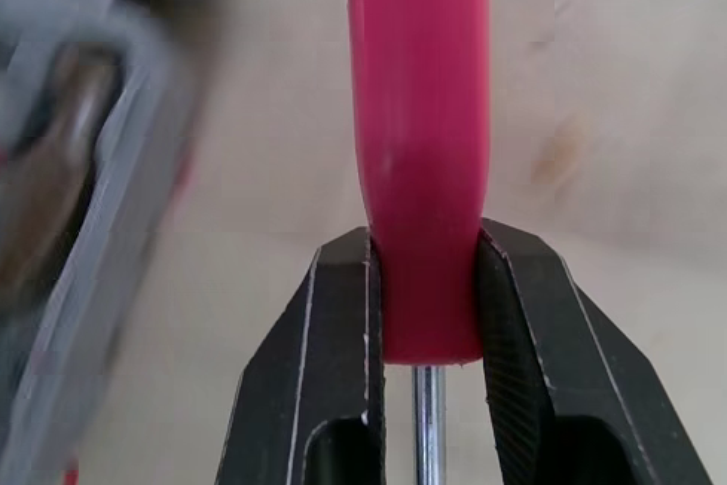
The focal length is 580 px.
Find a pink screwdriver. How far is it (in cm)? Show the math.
Location: (417, 75)
Edges: (366, 208), (482, 206)
Size in pixels = √((482 − 366)² + (208 − 206)²) = 116 px
True size ≈ 1.7 cm
Depth = focal length × true size ÷ size in pixels = 580 × 1.7 ÷ 116 = 8.5 cm
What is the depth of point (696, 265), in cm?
10.8
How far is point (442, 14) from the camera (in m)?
0.080
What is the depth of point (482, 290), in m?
0.087
